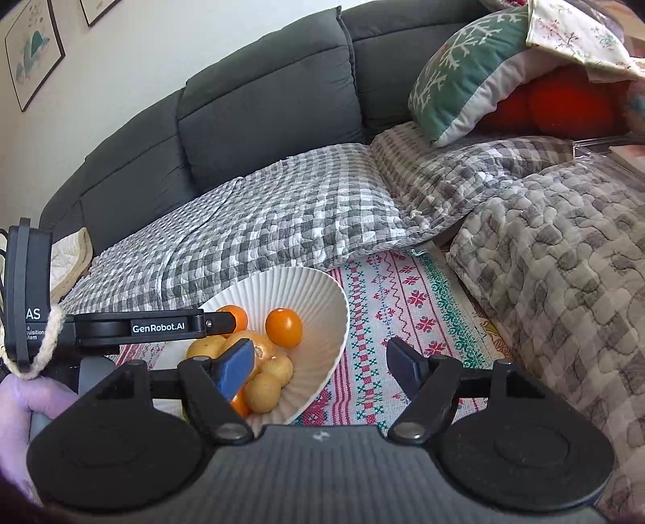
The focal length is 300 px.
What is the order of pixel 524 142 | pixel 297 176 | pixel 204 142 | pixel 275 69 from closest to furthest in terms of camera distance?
pixel 524 142, pixel 297 176, pixel 275 69, pixel 204 142

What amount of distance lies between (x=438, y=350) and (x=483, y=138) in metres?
0.30

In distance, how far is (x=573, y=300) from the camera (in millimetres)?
137

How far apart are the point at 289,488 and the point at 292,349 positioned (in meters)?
0.22

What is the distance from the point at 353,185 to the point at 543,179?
0.28m

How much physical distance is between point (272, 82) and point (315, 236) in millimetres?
603

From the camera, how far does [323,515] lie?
0.04 m

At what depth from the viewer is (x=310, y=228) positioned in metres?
0.36

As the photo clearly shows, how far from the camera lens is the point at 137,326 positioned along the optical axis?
14.9 centimetres

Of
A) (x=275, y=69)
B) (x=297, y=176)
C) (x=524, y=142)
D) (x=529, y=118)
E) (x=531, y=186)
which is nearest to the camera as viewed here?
(x=531, y=186)

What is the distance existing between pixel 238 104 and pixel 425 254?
2.368 feet

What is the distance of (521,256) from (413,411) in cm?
18.8

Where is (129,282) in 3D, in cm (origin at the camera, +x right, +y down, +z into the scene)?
(-33.6, 1.6, 45.2)

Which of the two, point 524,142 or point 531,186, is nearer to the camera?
point 531,186

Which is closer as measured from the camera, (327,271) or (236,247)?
(327,271)

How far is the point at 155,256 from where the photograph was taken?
0.47 meters

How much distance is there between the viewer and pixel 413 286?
0.27 metres

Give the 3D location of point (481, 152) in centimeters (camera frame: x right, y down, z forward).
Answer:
(18.5, -13.8, 28.7)

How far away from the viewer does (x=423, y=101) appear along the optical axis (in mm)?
374

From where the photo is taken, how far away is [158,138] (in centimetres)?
86.0

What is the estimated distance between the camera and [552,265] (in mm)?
160

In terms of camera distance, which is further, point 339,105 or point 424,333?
point 339,105

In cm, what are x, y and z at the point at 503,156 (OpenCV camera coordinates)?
(20.7, -13.2, 27.4)
